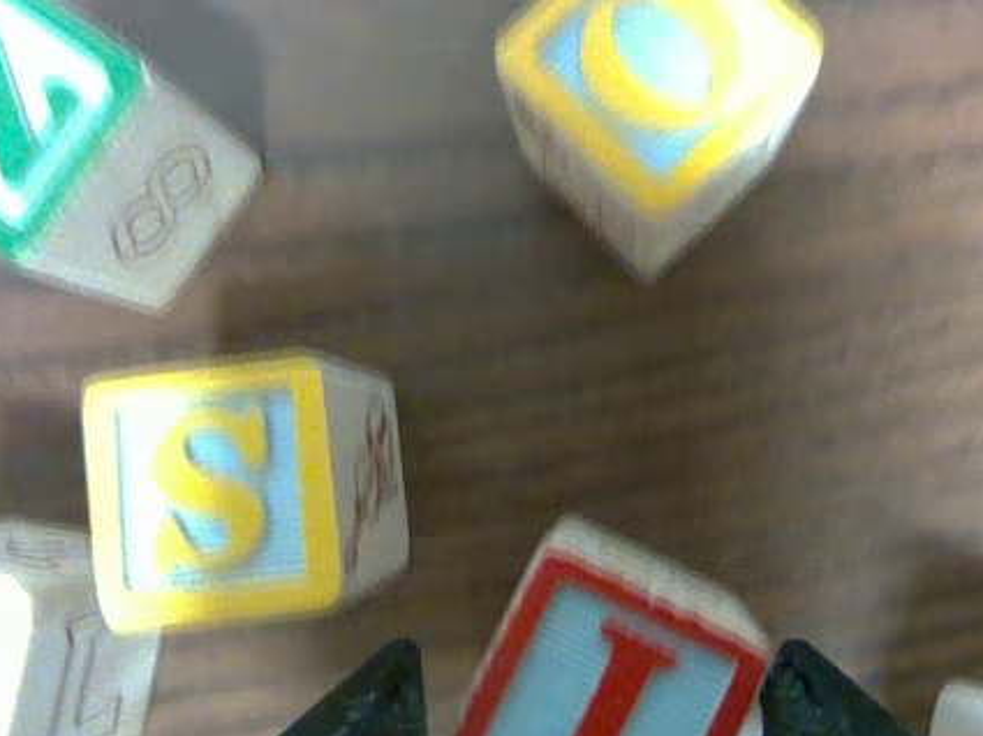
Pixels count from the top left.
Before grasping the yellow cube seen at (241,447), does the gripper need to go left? Yes.
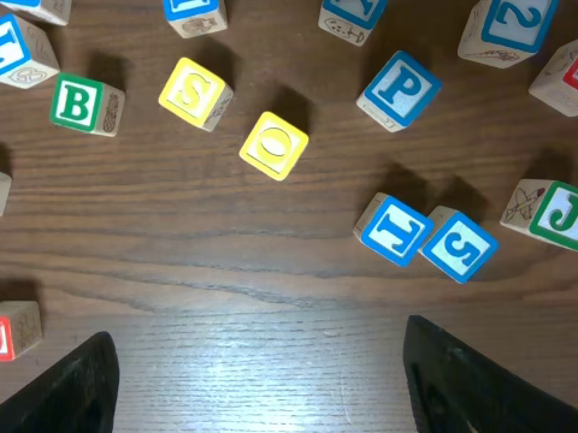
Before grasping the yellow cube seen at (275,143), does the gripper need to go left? No.
